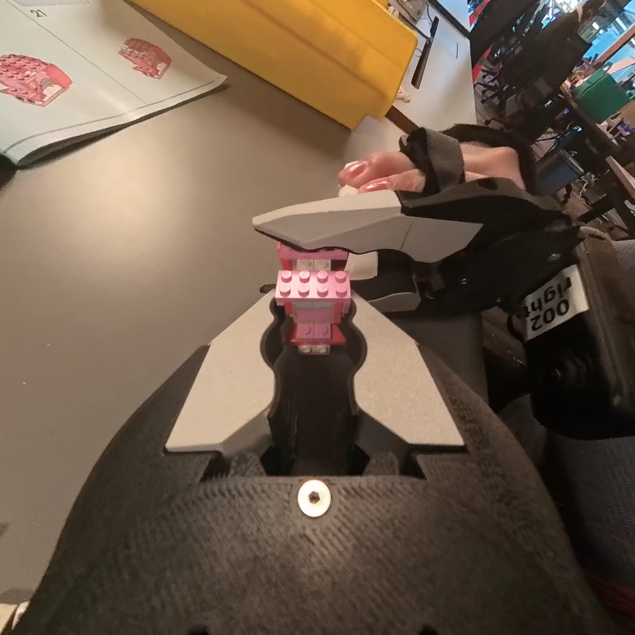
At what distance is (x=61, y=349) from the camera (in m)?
0.116

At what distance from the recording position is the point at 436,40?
2.636 feet

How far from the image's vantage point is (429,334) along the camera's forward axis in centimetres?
23.3

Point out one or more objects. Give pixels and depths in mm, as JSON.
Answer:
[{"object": "booklet", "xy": [86, 68], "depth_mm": 185}, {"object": "yellow bin", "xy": [309, 58], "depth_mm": 266}, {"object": "grey worktop", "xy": [120, 257], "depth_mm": 144}, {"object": "small pink brick model", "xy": [314, 299], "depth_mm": 115}]

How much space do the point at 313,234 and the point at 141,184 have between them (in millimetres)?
131

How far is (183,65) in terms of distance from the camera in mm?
235

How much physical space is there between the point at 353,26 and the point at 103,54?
208 mm

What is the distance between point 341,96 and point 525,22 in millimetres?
5942

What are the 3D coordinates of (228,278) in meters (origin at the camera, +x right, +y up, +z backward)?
(-0.056, 0.024, -0.168)

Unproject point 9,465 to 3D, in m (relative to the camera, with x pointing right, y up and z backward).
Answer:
(-0.111, -0.053, -0.096)

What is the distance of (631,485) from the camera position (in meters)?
0.167

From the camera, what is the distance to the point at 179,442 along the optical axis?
6.3cm

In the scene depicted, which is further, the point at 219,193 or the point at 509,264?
the point at 219,193

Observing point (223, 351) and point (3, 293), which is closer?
point (223, 351)

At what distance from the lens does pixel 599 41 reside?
3786 mm

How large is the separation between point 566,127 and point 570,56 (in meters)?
0.923

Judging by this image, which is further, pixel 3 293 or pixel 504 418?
pixel 504 418

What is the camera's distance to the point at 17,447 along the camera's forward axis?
0.323ft
